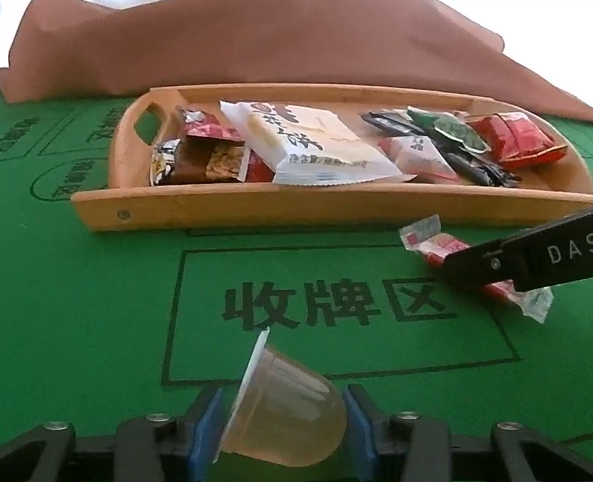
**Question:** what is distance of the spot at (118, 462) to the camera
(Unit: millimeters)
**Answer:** I'd estimate 76 mm.

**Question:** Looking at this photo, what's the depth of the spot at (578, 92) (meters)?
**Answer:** It's roughly 1.086 m from the lens.

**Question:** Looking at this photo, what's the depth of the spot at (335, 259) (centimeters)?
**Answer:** Roughly 25.7 cm.

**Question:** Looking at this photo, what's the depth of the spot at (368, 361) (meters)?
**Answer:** 0.194 m, roughly.

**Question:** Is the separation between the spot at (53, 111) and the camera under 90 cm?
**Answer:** Yes

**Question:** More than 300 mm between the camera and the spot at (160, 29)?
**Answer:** Yes

